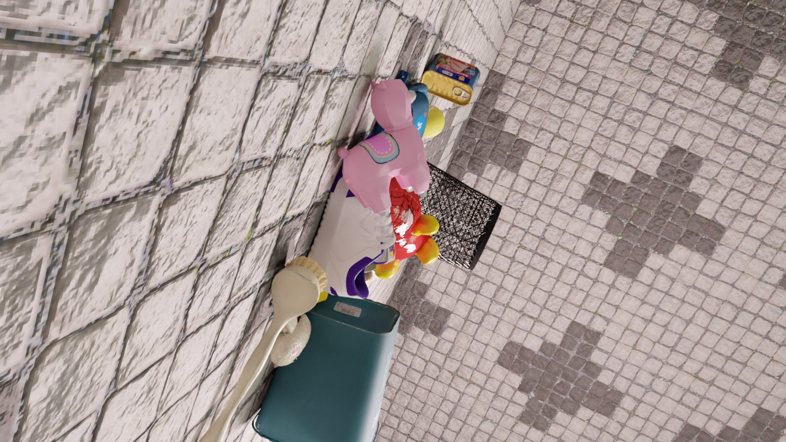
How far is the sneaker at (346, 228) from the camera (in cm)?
79.8
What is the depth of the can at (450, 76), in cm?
105.1
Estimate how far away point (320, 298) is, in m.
0.798
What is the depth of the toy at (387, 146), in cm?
71.7
